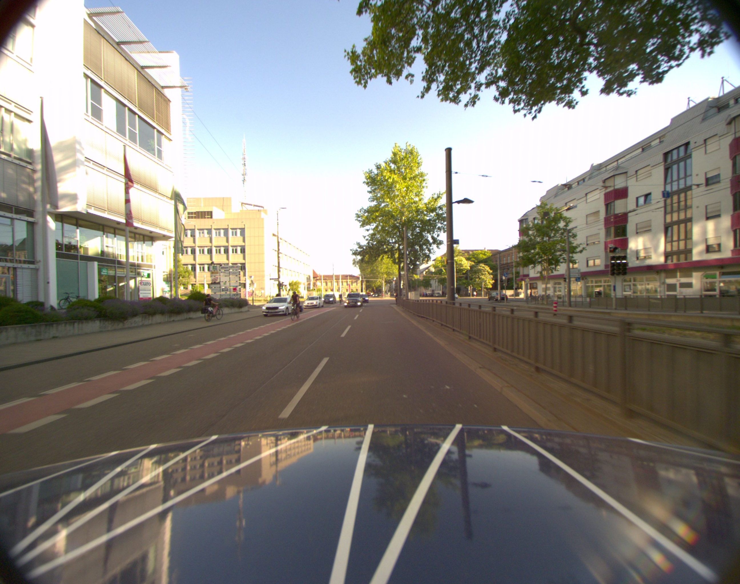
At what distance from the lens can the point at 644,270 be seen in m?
25.5

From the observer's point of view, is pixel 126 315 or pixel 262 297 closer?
pixel 126 315

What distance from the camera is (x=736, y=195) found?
761 inches

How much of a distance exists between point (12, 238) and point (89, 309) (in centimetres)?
1285

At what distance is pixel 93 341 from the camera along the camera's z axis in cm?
976

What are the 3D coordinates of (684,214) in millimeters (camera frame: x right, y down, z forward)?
(28087, -7223, 23303)

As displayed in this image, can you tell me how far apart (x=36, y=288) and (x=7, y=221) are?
4.51 meters

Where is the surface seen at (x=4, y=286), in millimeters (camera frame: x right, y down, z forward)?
(-21371, -513, 15129)

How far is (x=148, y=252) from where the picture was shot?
2567cm

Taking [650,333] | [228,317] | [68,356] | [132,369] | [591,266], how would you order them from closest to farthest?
[132,369] → [68,356] → [650,333] → [228,317] → [591,266]

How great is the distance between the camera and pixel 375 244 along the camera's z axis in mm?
25591

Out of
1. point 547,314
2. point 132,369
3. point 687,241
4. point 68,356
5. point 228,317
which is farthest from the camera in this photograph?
point 687,241

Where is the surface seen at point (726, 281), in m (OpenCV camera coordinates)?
(28.10, -1.04, 20.56)

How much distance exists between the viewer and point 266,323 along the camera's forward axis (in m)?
15.6

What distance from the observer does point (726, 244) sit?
20465 millimetres

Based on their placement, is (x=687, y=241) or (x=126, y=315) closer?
(x=126, y=315)

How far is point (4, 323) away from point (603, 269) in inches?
1819

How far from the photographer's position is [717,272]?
2105 cm

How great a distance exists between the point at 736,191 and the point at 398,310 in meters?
26.6

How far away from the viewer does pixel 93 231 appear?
20.9 metres

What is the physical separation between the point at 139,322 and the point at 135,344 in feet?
14.8

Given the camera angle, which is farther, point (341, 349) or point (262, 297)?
point (262, 297)

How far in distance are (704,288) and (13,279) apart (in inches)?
1995
